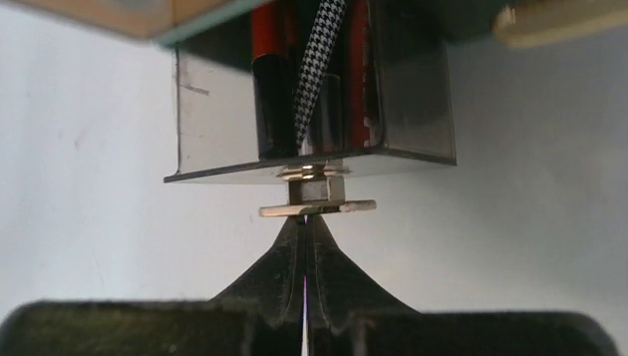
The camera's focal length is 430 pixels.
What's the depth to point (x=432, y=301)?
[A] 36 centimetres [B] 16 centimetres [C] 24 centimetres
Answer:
B
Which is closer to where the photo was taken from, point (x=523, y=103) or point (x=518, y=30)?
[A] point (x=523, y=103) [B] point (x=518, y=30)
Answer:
B
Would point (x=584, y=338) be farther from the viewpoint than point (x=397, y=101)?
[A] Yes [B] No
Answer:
B
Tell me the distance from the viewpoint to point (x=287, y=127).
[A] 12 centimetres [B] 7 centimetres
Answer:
A
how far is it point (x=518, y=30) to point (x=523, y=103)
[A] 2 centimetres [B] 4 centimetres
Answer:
B
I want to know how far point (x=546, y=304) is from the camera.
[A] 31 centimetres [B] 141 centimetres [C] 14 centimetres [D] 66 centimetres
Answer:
C
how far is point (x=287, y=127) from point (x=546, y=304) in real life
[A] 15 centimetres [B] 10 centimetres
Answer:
B
